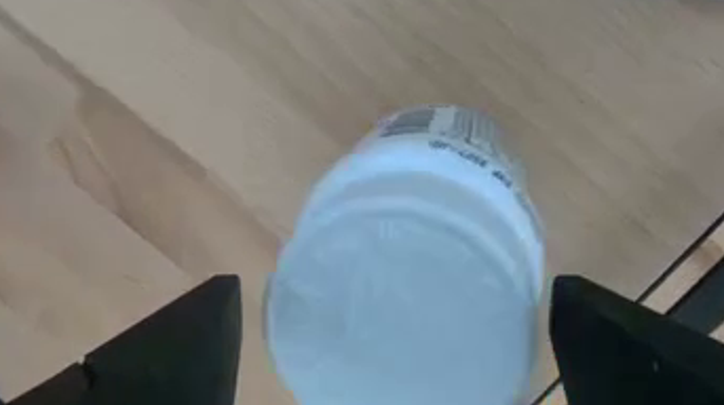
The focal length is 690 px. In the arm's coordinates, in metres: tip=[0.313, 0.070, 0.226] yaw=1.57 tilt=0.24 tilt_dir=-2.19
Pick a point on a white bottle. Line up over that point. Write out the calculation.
White bottle: at (402, 296)
Spot straight below the gripper: (402, 300)
Gap right in the picture ≈ 0.001 m
Gap up in the picture ≈ 0.004 m
Picture right, in the arm's axes = (cos(yaw), sin(yaw)) = (cos(1.57), sin(1.57)) = (0.001, 1.000)
Picture up, in the arm's axes = (-sin(yaw), cos(yaw)) = (-1.000, 0.001)
Move = gap right × picture right + gap up × picture up = 0.001 × (0.001, 1.000) + 0.004 × (-1.000, 0.001) = (-0.004, 0.001) m
Target = tip + move = (0.313, 0.070) + (-0.004, 0.001) = (0.309, 0.071) m
Length of the move = √((-0.004)² + 0.001²) = 0.004 m
Lined up before moving (within 0.02 m)? 0.004 < 0.02, so yes
